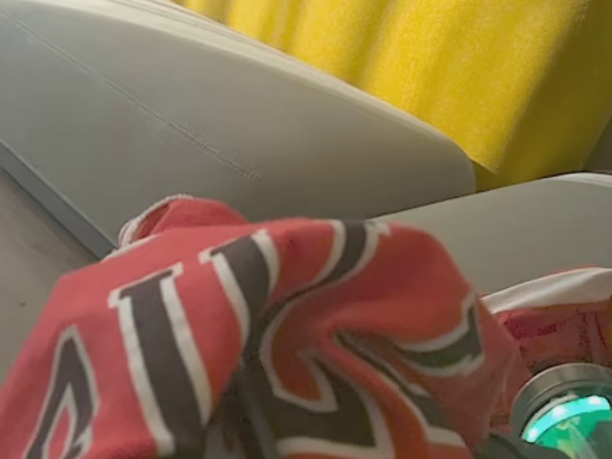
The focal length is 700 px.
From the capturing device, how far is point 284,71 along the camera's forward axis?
124.7cm

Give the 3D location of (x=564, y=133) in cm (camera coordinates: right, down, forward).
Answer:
(43.3, -16.0, 125.9)

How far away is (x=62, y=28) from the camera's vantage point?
1204mm

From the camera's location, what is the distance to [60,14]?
4.113 ft

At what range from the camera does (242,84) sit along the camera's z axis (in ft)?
3.63

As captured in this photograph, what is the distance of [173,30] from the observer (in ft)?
4.28

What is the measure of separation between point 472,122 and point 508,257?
567 mm

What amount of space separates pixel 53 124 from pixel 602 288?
0.94 metres

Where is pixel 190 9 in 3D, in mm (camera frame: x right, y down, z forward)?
(-290, -541, 1729)

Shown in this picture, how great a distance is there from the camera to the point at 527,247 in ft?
2.67

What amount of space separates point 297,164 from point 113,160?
0.981 ft

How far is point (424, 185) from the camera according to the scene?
1.13m

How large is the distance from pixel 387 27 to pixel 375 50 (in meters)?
0.05

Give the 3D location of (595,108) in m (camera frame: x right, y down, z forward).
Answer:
(0.485, -0.203, 1.265)

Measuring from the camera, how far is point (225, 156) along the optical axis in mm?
933

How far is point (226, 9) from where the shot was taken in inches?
64.97
